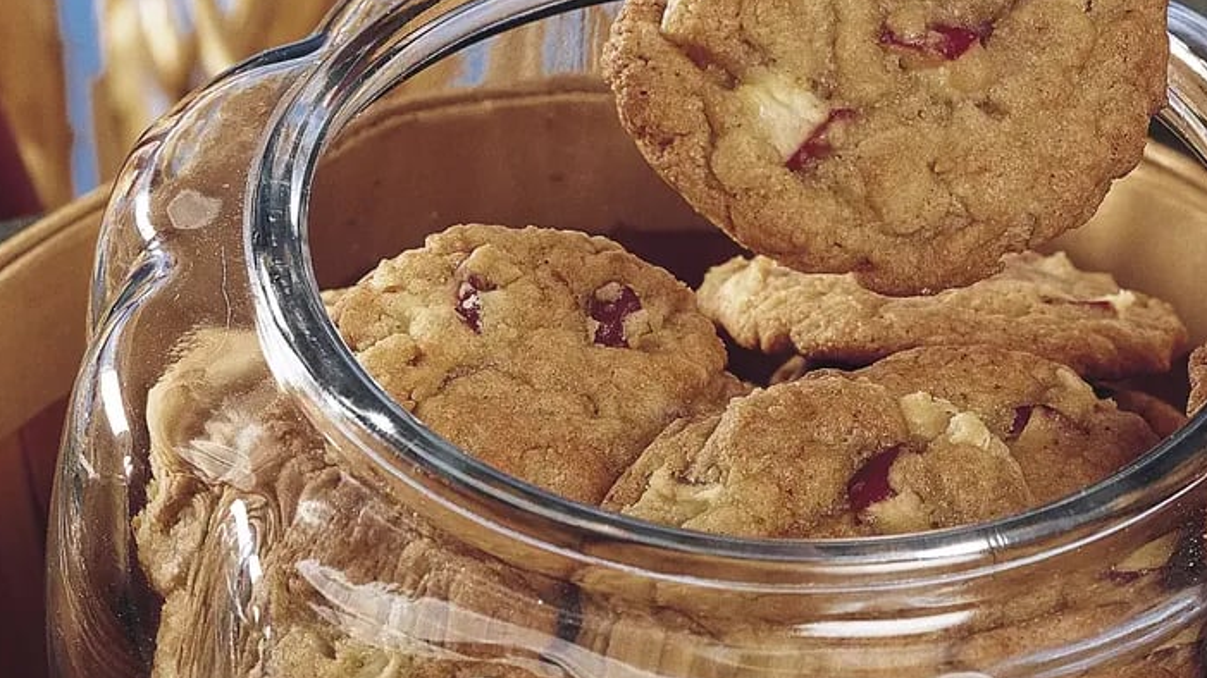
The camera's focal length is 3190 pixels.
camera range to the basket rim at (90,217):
60.1 centimetres.
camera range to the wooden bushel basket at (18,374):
59.3 centimetres.
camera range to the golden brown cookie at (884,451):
46.9 centimetres.
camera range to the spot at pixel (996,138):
46.5 centimetres.
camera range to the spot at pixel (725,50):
45.8 centimetres.
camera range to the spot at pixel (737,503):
45.9 centimetres.
